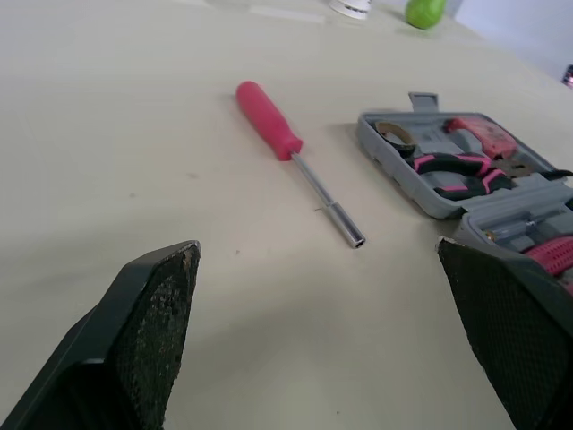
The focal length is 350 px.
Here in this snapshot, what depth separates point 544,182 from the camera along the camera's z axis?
0.322 metres

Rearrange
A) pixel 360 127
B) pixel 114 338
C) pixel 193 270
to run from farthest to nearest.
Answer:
pixel 360 127, pixel 193 270, pixel 114 338

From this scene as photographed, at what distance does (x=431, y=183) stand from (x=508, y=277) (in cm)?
21.2

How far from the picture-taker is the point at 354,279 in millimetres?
194

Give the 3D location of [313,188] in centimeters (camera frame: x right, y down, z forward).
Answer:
(1.7, -1.7, 24.1)

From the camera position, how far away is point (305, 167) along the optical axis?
0.248 meters

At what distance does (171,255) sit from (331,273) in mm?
124

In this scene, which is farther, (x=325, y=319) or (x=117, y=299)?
(x=325, y=319)

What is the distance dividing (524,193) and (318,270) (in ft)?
0.689

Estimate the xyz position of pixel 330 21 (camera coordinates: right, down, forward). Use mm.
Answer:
(69, -318, 582)

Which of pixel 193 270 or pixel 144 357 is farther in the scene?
pixel 193 270

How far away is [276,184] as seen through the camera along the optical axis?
0.235m

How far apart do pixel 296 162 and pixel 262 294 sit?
0.373 feet

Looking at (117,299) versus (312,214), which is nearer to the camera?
(117,299)

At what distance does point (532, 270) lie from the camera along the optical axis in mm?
71

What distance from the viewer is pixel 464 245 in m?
0.091

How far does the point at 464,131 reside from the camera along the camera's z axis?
1.153 ft

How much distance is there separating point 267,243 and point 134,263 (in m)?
0.122

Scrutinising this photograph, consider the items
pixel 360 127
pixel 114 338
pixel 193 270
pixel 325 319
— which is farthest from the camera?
pixel 360 127

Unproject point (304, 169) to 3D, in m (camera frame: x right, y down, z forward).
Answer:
(0.011, -0.031, 0.247)

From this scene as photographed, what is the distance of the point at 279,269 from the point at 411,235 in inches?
3.94

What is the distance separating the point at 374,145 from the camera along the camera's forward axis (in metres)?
0.285

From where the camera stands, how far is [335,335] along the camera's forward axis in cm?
16.5
